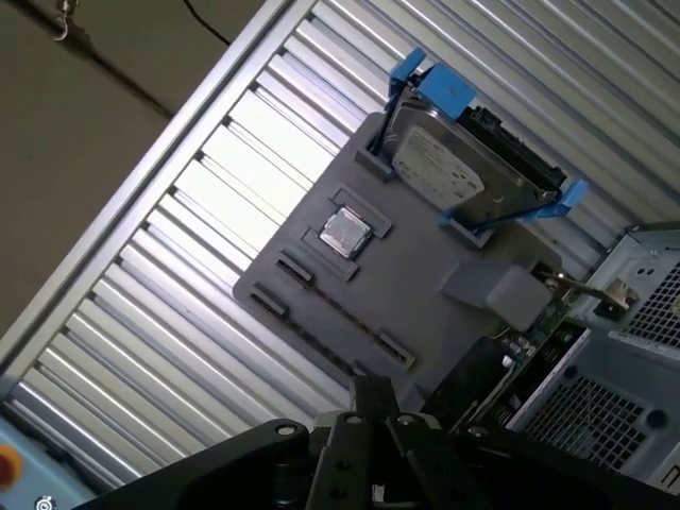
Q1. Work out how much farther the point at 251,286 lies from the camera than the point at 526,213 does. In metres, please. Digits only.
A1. 0.097

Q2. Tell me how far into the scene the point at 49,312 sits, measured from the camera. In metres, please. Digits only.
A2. 0.373

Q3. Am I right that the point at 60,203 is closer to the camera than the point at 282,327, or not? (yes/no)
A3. no

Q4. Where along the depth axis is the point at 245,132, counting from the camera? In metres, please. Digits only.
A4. 0.371

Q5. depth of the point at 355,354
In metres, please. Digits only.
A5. 0.367

